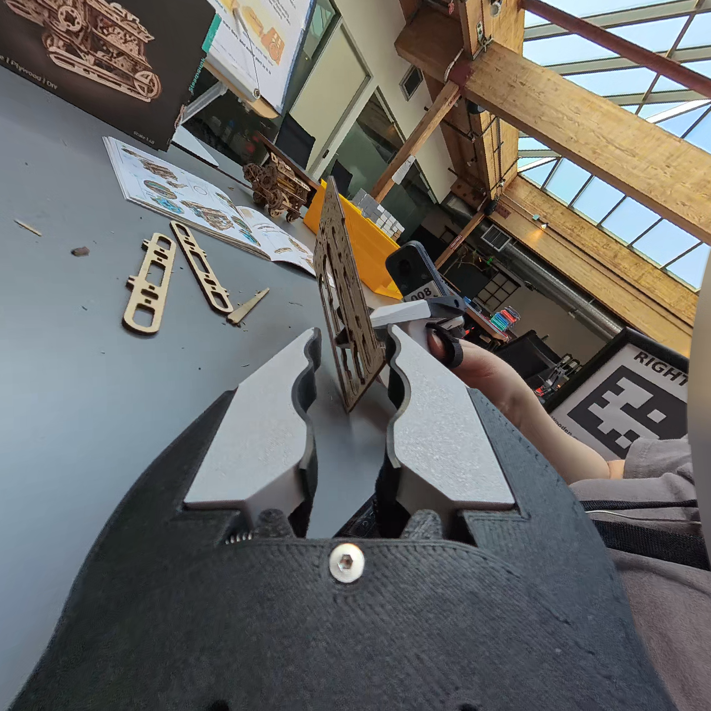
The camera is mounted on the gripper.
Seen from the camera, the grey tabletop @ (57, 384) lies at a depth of 11.7 centimeters.
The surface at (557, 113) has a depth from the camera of 362.9 centimeters.
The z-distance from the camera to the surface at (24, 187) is 18.5 centimeters.
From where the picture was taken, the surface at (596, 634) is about 4.5 centimeters away.
